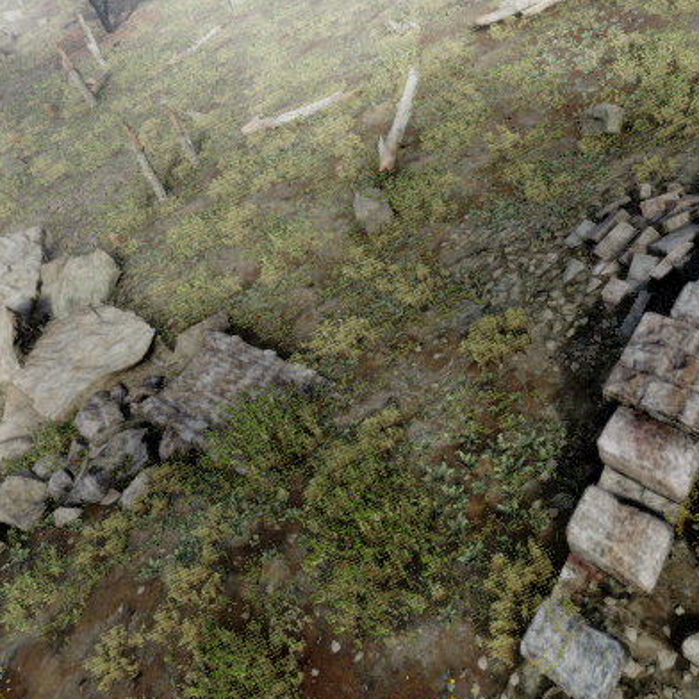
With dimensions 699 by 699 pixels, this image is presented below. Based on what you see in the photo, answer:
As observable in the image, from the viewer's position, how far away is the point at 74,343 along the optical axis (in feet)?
44.0

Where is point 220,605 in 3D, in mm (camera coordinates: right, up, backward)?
(-1596, -3192, -7893)

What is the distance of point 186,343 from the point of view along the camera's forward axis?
1224 cm

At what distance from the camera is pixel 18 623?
8919 millimetres

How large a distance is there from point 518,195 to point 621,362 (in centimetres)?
579

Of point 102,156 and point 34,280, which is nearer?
point 34,280

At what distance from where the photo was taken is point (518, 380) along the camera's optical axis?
803 cm

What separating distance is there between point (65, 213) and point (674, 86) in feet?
61.4

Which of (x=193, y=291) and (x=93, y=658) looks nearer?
(x=93, y=658)

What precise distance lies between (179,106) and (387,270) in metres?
15.3

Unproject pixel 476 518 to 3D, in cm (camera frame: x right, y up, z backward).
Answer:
(158, -201, -712)

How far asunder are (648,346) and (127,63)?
29.4 meters

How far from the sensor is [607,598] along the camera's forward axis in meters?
5.78

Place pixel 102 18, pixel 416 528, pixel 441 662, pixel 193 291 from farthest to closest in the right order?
pixel 102 18, pixel 193 291, pixel 416 528, pixel 441 662

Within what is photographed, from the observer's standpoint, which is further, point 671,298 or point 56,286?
point 56,286

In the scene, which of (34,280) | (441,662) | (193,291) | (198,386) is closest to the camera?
(441,662)

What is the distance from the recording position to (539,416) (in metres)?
7.57

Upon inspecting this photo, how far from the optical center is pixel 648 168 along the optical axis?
32.2ft

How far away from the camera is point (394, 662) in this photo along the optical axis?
21.7 ft

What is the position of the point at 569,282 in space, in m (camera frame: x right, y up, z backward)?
(3.49, 1.07, -8.65)

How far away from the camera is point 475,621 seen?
648cm

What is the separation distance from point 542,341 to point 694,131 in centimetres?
574

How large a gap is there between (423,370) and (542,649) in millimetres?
4131
